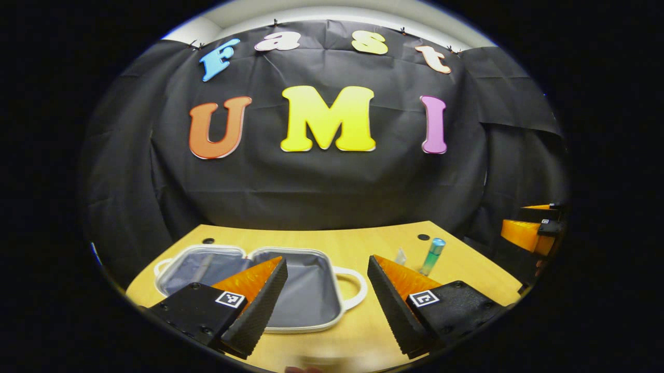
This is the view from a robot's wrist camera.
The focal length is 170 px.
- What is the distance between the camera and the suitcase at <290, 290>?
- 11.7 in
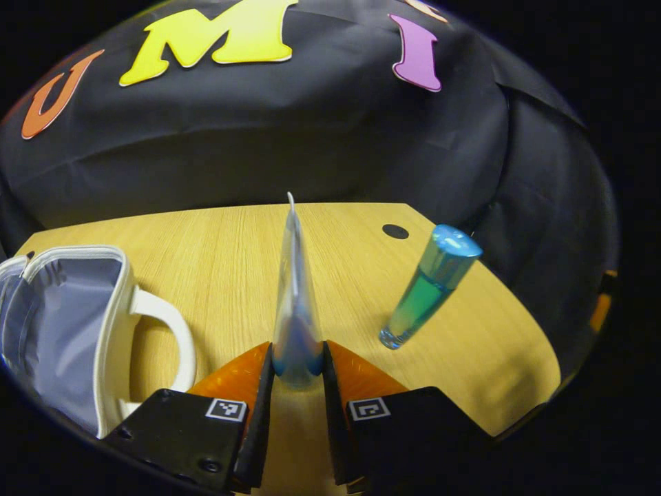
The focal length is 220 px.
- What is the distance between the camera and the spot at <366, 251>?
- 12.9 in
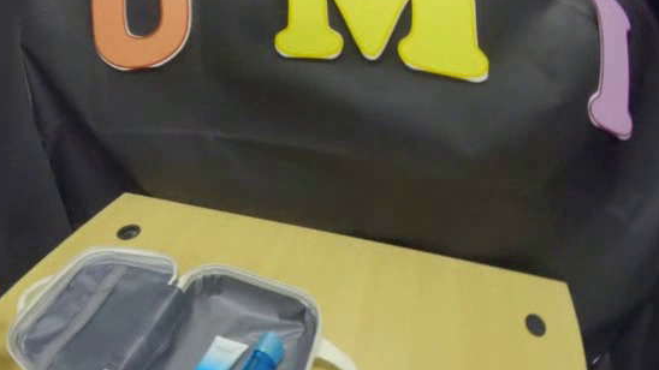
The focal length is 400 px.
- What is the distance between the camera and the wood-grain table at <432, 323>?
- 22.4 in
